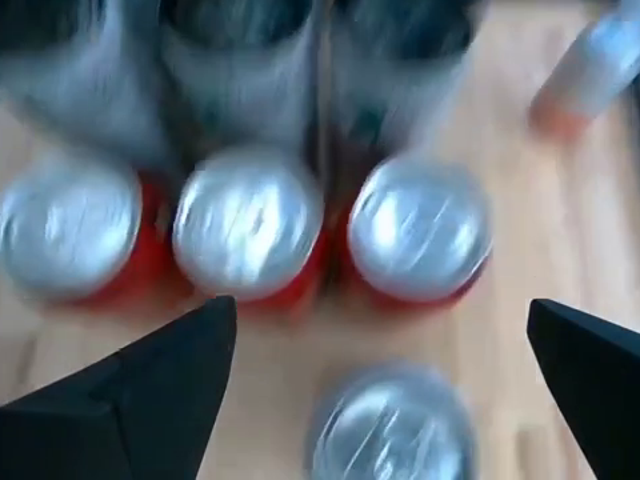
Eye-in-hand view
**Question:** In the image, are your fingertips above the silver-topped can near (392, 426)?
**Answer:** Yes.

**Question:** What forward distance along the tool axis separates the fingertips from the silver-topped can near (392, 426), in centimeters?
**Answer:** 1.9 centimeters.

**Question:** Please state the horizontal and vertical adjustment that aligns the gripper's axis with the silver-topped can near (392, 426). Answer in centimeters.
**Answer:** Right: 0.3 centimeters, down: 5.5 centimeters.

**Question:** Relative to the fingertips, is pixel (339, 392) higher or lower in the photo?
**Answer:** Lower.

